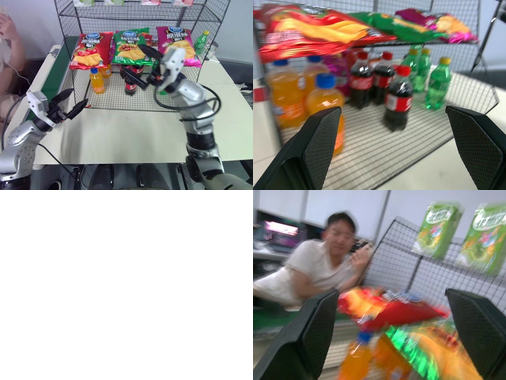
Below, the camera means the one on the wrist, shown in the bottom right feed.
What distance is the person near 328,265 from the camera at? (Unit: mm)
882 millimetres
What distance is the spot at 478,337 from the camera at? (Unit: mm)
71 millimetres
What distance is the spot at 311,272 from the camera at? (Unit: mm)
847 millimetres
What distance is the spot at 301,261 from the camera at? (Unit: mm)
816 millimetres
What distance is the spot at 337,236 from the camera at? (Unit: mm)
841 millimetres
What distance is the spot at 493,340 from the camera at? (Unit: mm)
63 millimetres
